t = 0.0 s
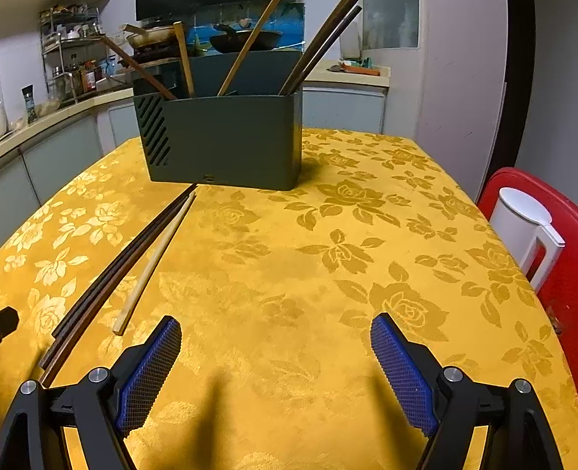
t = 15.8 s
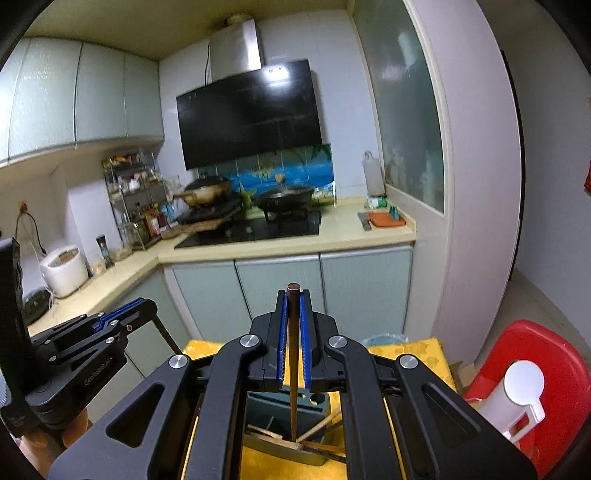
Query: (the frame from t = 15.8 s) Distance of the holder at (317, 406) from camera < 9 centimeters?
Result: Nope
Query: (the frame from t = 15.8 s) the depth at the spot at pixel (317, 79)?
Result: 110.0 centimeters
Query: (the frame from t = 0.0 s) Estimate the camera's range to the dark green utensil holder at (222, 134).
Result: 29.5 centimeters
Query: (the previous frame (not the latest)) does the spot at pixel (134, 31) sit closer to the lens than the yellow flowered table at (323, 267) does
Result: Nope
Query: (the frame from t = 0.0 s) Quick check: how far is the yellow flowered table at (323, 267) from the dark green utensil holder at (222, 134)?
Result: 18.9 centimeters
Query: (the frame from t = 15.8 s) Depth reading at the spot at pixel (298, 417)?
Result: 22.2 centimeters
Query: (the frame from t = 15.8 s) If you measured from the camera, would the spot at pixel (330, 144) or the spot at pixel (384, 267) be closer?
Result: The spot at pixel (384, 267)
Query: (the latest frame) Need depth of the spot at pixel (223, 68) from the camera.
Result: 103.2 centimeters
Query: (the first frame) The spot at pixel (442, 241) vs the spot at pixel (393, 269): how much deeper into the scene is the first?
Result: 3.3 centimeters
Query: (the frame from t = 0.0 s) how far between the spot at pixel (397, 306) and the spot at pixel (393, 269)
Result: 4.0 centimeters
